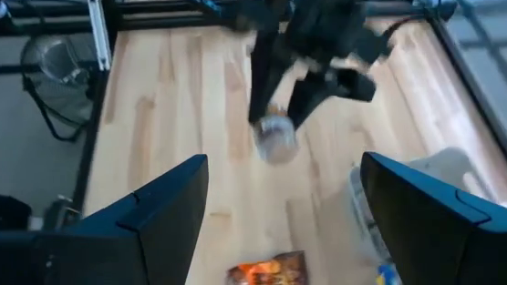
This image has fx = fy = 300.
how far forward along the approach axis is the jar relative to the finger tips
A rough figure will do.
0.18 m.
